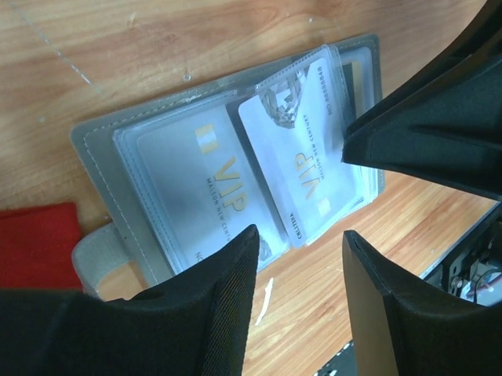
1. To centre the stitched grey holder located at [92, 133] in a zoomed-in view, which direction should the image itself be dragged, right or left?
right
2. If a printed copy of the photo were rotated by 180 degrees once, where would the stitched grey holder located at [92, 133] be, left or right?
right
